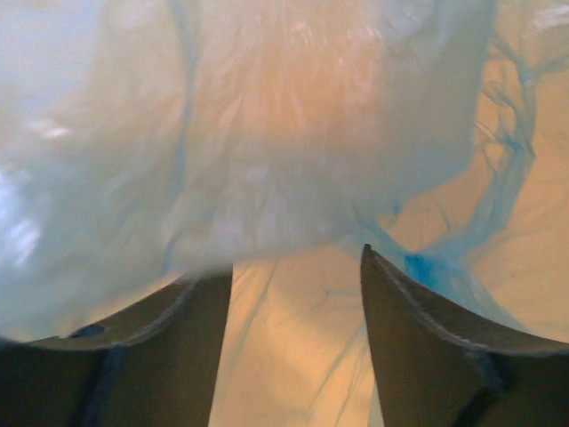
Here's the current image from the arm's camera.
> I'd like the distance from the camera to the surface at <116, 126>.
Around 251 mm.
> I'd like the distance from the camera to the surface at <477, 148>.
Around 251 mm.
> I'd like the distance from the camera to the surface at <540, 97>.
Around 243 mm.
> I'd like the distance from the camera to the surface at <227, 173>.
Around 235 mm.
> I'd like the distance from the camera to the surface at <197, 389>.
Around 102 mm.
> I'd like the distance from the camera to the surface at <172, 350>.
Around 82 mm.
